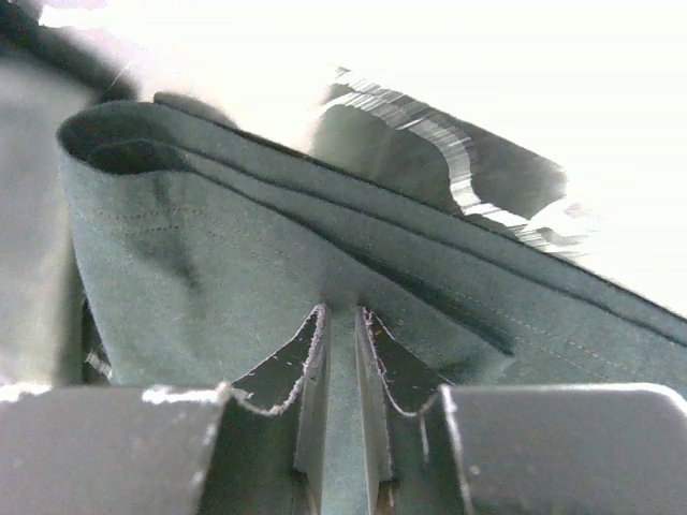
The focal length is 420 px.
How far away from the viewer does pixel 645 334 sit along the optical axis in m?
0.117

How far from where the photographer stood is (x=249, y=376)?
0.088 meters

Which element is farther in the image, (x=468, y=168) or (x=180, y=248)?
(x=180, y=248)

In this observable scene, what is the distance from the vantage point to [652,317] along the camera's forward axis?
0.115 meters

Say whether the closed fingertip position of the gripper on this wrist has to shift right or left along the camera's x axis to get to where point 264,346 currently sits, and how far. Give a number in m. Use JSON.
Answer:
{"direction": "left", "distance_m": 0.032}

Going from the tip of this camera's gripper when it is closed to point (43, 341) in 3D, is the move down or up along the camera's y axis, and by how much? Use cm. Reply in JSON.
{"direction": "down", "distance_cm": 2.0}

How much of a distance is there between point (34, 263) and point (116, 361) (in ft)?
0.183

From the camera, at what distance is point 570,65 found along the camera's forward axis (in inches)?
3.81

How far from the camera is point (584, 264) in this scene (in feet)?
0.382

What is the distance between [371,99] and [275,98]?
0.101ft

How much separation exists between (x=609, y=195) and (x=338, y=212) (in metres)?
0.075

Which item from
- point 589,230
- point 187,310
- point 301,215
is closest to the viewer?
point 589,230

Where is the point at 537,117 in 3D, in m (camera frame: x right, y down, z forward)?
(0.047, -0.036, 0.104)

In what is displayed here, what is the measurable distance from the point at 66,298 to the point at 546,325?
0.666 ft

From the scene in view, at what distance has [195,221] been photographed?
15.3cm

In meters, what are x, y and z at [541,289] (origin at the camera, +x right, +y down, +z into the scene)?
(0.056, 0.008, 0.121)

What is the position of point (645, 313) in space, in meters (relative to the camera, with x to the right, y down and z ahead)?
(0.083, 0.014, 0.116)

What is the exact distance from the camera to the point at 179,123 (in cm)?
14.1

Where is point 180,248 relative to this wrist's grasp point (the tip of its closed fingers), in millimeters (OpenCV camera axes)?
(-62, -25, 11)

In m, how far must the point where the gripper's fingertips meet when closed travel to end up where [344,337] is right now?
0.009

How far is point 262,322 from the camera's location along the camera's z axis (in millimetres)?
164

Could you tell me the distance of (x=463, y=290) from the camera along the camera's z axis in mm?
130

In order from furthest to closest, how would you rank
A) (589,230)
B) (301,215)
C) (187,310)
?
(187,310) → (301,215) → (589,230)

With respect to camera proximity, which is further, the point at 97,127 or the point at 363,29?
the point at 97,127

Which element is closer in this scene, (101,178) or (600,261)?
(600,261)

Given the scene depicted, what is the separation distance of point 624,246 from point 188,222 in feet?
0.458

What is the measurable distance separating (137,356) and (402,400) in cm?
16.2
